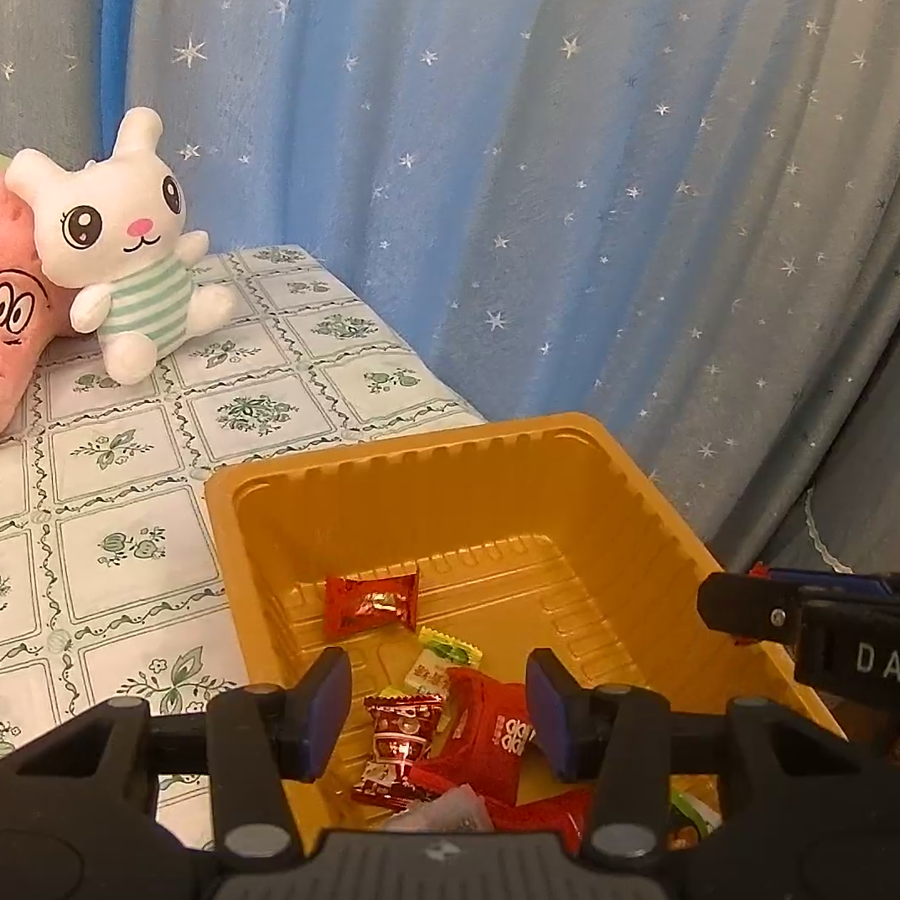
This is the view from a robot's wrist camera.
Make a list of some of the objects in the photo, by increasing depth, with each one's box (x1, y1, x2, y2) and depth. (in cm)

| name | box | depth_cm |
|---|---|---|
| red candy packet | [486, 789, 592, 855] | 22.3 |
| red candy packet | [411, 667, 534, 805] | 24.5 |
| red candy packet | [352, 695, 443, 810] | 24.8 |
| yellow candy packet | [403, 627, 483, 696] | 28.5 |
| red candy packet | [323, 573, 418, 641] | 29.3 |
| white rabbit plush toy | [5, 107, 236, 385] | 33.7 |
| yellow plastic basket | [205, 414, 839, 846] | 35.9 |

